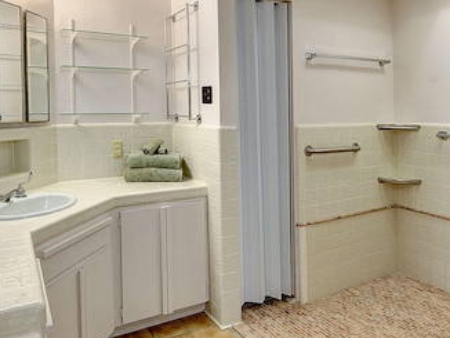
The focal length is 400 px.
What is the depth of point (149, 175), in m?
2.59
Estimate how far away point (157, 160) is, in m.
2.60
